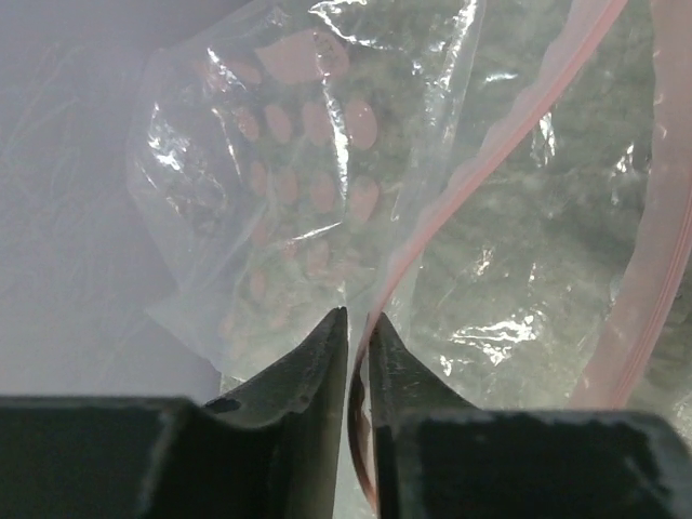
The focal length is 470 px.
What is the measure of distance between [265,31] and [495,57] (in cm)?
17.8

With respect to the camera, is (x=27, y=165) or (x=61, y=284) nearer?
(x=27, y=165)

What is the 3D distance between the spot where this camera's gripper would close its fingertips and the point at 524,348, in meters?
0.08

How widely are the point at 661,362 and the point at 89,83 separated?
0.34m

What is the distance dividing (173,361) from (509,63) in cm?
38.4

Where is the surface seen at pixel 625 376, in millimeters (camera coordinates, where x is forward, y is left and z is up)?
(154, -97, -41)

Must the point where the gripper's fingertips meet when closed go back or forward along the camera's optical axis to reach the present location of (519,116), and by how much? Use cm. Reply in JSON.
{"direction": "forward", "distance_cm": 2.8}

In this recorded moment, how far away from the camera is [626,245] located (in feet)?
0.49

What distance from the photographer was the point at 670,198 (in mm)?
139

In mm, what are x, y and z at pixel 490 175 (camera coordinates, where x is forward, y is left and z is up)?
(191, -60, 35)

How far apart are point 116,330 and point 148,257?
2.71 inches

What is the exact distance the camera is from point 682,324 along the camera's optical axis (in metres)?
0.14

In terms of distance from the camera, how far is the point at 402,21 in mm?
222

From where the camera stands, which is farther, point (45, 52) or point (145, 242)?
point (145, 242)

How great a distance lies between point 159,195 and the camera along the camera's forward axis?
1.182 feet

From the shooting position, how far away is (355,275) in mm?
274

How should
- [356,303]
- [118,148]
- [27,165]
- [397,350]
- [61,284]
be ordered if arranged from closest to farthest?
[397,350]
[356,303]
[27,165]
[118,148]
[61,284]

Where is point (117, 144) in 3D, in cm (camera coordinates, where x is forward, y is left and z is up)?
(32.8, 15.5, 7.8)

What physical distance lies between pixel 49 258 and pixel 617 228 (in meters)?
0.35

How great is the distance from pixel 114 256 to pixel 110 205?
41 mm

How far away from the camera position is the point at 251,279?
0.37 m

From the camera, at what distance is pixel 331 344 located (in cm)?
11.0

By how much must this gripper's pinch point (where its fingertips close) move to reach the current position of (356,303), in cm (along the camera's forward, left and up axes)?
(12.6, -0.2, -0.7)

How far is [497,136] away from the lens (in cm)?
18.7

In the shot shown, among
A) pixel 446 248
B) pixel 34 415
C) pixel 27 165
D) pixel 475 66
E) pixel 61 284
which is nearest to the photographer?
pixel 34 415

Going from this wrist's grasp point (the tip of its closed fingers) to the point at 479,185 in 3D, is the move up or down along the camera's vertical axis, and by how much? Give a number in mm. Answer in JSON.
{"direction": "up", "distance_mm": 50}

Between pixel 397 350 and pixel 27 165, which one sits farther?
pixel 27 165
